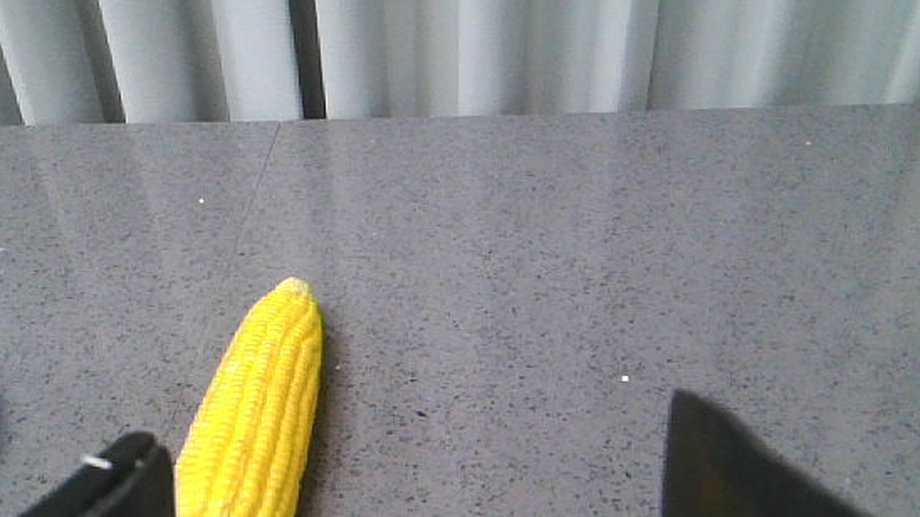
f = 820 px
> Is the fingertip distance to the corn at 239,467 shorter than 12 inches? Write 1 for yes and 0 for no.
1
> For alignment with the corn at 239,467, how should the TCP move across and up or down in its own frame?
2.7 inches left / 4.6 inches down
